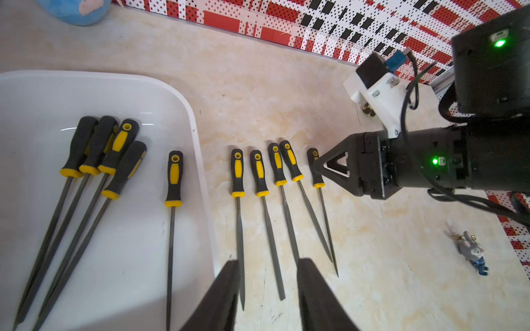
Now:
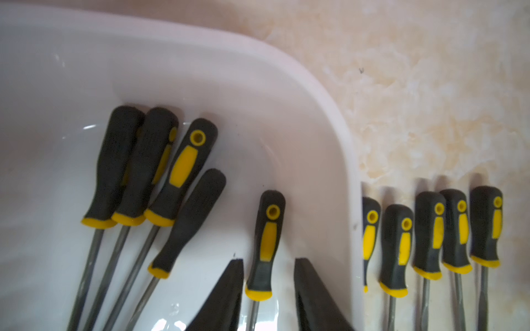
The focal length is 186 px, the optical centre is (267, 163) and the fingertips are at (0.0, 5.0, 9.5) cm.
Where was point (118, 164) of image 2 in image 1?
[83, 142]
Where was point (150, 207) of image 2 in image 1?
[102, 164]
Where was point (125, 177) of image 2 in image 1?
[86, 150]
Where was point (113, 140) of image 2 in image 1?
[81, 130]
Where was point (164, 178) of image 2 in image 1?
[109, 148]
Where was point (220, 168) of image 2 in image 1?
[142, 141]
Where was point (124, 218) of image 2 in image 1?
[86, 167]
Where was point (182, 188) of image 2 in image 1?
[120, 152]
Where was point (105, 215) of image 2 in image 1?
[74, 167]
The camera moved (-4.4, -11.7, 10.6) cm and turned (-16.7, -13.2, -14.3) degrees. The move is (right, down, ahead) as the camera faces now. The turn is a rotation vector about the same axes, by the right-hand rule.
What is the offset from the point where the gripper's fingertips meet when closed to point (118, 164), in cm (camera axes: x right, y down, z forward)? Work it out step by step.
In image 1: (83, 142)
Lens distortion: small
Corrected for the turn = (83, 142) rotated by (16.7, 13.2, 14.3) degrees = (155, 55)
Shift in y = 55 - 164 = -109 px
Pixels from centre = 55 - 163 = -108 px
Depth = (focal length * move down - pixels from centre * move ahead) / shift = (186 * (-11.7) - (-108) * 10.6) / (-109) = (-2176.2 - (-1144.8)) / (-109) = -1031.4 / (-109) = 9.5 cm
Right of the camera = (x - centre x) * depth / focal length = (118 - 267) * 9.5 / 186 = -7.6 cm
Down from the camera = (y - centre y) * depth / focal length = (164 - 163) * 9.5 / 186 = 0.1 cm
Offset = (right, down, depth) - fingertips = (-7.6, 0.1, 9.5) - (0.0, 5.0, 9.5) = (-7.6, -4.9, 0.0) cm
If I closed now, would that point be between the fingertips? no
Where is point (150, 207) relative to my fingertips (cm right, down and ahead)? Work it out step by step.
In image 1: (102, 164)
Lens distortion: small
Corrected for the turn = (102, 164) rotated by (16.7, 13.2, 14.3) degrees = (169, 80)
Shift in y = 80 - 207 = -127 px
Pixels from centre = 80 - 163 = -83 px
Depth = (focal length * move down - pixels from centre * move ahead) / shift = (186 * (-11.7) - (-83) * 10.6) / (-127) = (-2176.2 - (-879.8)) / (-127) = -1296.4 / (-127) = 10.2 cm
Right of the camera ≈ -6.5 cm
Down from the camera ≈ 2.2 cm
Offset = (right, down, depth) - fingertips = (-6.5, 2.2, 10.2) - (0.0, 5.0, 9.5) = (-6.5, -2.8, 0.7) cm
If I closed now, would that point be between the fingertips? no
